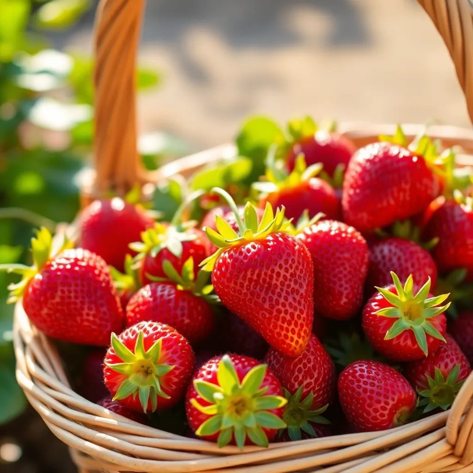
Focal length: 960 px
How wide does the hand have to open to take the strawberry located at (263, 276)?
3.3 cm.
What does the green leafy crown located at (238, 406) measure across?
3.1 cm.
Find the distance between the green leafy crown located at (238, 406) and the camera.
29.1 cm.
Compute the real length of the strawberry located at (263, 276).
5.9 cm.
Please tell me the depth of the strawberry located at (263, 276) as seen from the camera.
31.3 cm.
